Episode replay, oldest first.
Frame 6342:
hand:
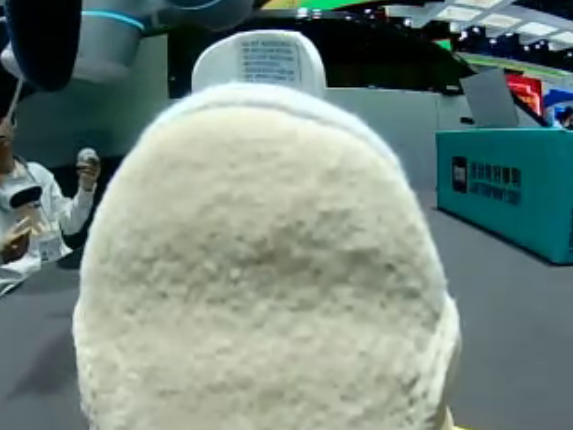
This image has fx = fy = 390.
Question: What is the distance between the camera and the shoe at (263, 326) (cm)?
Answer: Roughly 5.3 cm.

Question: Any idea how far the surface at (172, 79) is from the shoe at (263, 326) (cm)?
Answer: Roughly 275.7 cm.

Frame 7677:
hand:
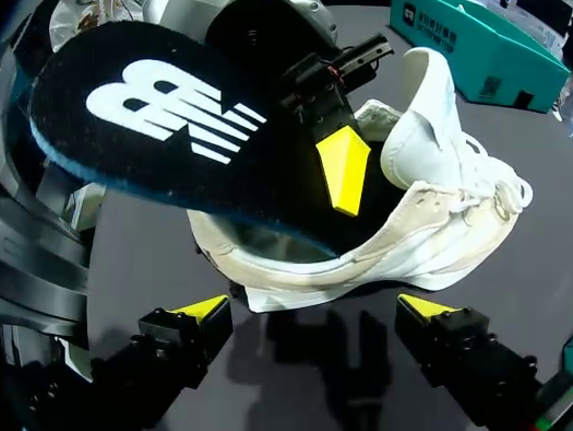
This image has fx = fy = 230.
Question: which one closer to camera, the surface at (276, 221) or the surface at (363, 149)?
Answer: The surface at (276, 221).

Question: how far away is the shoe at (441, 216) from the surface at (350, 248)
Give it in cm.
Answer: Roughly 5.0 cm.

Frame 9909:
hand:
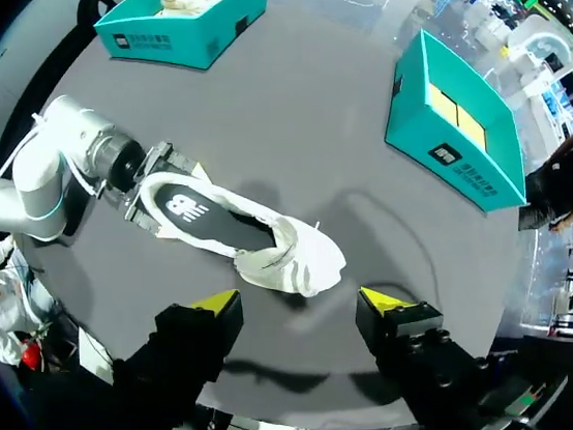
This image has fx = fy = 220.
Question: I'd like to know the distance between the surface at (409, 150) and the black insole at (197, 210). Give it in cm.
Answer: Roughly 39.6 cm.

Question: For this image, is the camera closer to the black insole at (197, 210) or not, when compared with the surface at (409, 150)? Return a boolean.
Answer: True

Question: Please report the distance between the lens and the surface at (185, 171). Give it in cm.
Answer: Roughly 30.1 cm.

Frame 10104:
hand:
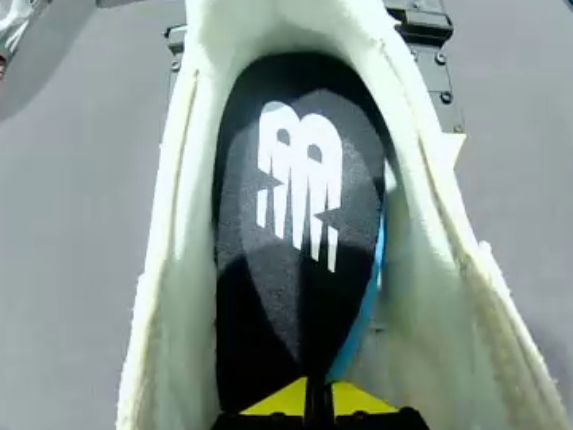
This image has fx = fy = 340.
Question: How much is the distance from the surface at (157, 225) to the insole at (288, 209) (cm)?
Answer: Roughly 4.9 cm.

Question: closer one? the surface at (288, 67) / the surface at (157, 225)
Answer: The surface at (157, 225).

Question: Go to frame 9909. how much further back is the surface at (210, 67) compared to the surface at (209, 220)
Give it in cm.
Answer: Roughly 7.2 cm.

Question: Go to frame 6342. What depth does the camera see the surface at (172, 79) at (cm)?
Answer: Roughly 252.0 cm.

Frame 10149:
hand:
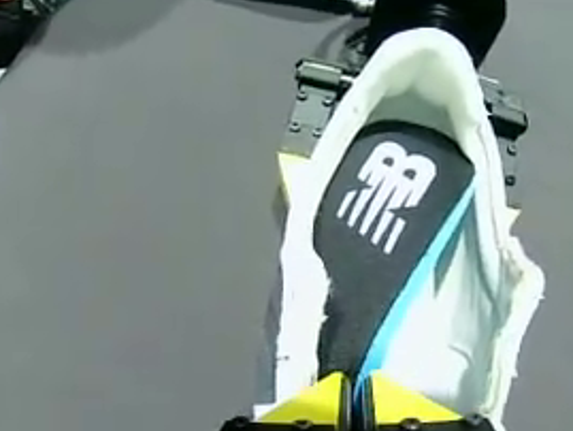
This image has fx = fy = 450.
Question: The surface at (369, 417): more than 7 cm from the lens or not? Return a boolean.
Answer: True

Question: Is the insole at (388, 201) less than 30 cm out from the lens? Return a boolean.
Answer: True

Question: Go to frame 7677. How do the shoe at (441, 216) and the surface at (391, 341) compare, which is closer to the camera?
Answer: The shoe at (441, 216).

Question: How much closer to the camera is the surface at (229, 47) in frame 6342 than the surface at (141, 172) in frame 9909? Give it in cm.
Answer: 9.9 cm.

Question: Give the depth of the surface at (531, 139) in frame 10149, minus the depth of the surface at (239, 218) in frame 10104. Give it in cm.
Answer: 16.9 cm.

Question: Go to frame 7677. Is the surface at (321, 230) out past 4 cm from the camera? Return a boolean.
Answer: True

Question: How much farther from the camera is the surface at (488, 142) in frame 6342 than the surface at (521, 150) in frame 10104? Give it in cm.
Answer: 31.9 cm.

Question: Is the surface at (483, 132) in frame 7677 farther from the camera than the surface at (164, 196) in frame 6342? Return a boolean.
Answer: True

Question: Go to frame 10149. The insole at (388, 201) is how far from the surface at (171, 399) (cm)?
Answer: Roughly 13.9 cm.

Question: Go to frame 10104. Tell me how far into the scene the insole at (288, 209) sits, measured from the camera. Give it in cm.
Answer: Roughly 11.4 cm.

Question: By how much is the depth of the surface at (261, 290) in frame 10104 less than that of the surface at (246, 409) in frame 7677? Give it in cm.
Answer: 3.6 cm.

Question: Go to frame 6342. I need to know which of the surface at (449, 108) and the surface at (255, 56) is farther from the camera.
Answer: The surface at (449, 108).

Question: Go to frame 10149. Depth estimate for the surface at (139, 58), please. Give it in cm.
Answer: Roughly 34.1 cm.

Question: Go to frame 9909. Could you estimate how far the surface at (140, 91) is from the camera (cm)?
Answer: Roughly 34.3 cm.

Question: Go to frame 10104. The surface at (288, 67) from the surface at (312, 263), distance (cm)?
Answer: Roughly 7.3 cm.

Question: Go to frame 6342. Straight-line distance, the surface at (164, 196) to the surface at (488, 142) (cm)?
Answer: Roughly 51.6 cm.

